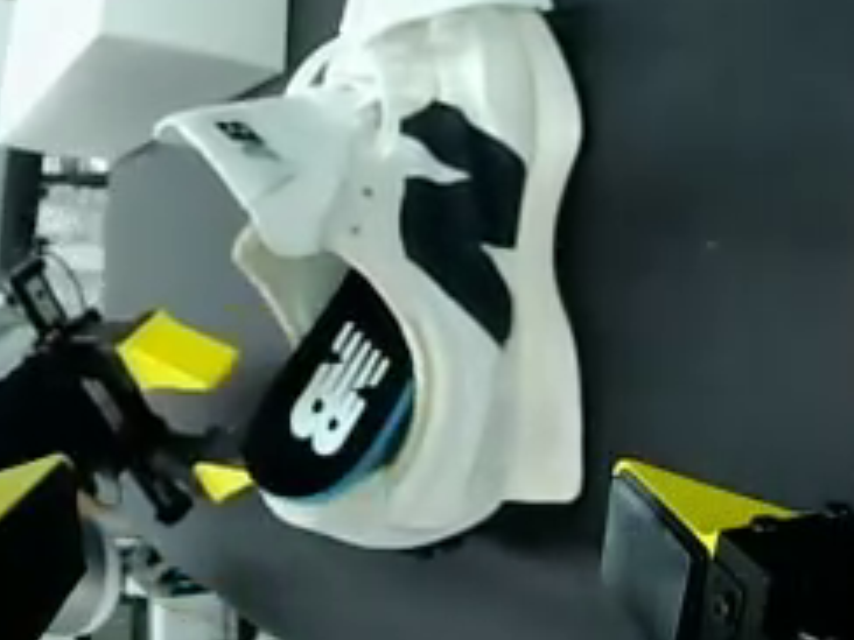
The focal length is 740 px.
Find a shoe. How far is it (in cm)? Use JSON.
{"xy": [393, 183], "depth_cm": 27.8}
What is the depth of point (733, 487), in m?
0.23
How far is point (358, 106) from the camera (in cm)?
29.3
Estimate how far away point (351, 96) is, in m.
0.30
